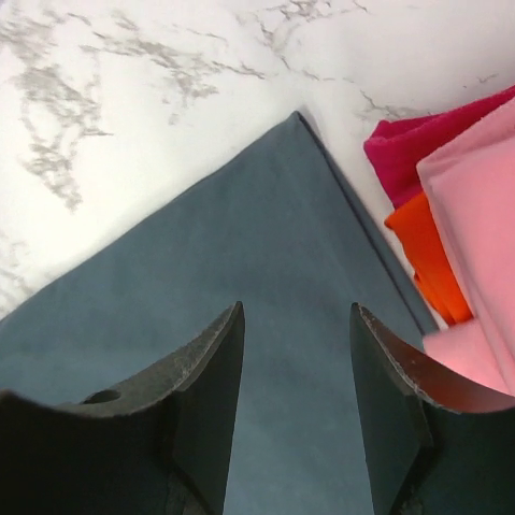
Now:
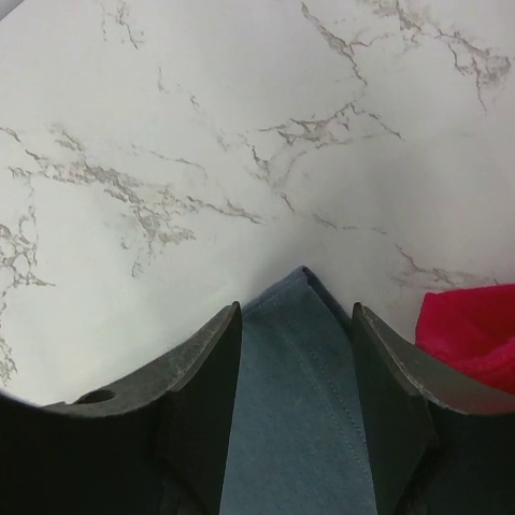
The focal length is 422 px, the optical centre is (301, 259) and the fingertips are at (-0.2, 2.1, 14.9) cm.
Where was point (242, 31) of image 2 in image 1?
out of view
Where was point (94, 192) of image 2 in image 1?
[143, 62]
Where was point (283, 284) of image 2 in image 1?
[282, 125]
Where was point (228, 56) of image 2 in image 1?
out of view
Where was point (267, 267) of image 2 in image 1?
[269, 111]
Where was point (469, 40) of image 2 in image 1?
out of view
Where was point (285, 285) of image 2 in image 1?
[283, 125]
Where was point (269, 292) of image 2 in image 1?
[271, 131]
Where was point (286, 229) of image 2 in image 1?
[284, 82]
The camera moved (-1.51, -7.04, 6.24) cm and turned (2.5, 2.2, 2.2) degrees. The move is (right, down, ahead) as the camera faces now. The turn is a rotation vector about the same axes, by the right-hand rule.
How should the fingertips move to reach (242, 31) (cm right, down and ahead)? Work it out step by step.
Same point in image 1: out of view, so can't triangulate
Estimated depth ≈ 15.7 cm
Right of the camera = (x - centre x) * depth / focal length = (242 - 301) * 15.7 / 422 = -2.2 cm
Down from the camera = (y - centre y) * depth / focal length = (31 - 259) * 15.7 / 422 = -8.5 cm
From the fingertips = (right, down, depth) - fingertips = (-2.2, -8.5, 15.7) - (-0.2, 2.1, 14.9) = (-2.0, -10.6, 0.8) cm
Would the fingertips close on that exact spot? no
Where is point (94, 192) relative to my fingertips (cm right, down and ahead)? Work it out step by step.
Same point in image 1: (143, 62)
Lens distortion: small
With the camera's turn undone = (143, 62) rotated by (-2.5, -2.2, -2.2) degrees = (120, 88)
Shift in y = 88 - 192 = -104 px
Pixels from centre = 88 - 259 = -171 px
Depth = (focal length * move down - pixels from centre * move ahead) / shift = (422 * (-7.04) - (-171) * 6.24) / (-104) = (-2970.88 - (-1067.04)) / (-104) = -1903.84 / (-104) = 18.3 cm
Right of the camera = (x - centre x) * depth / focal length = (94 - 301) * 18.3 / 422 = -9.0 cm
Down from the camera = (y - centre y) * depth / focal length = (192 - 259) * 18.3 / 422 = -2.9 cm
From the fingertips = (right, down, depth) - fingertips = (-9.0, -2.9, 18.3) - (-0.2, 2.1, 14.9) = (-8.8, -5.0, 3.4) cm
Would the fingertips close on that exact spot? no
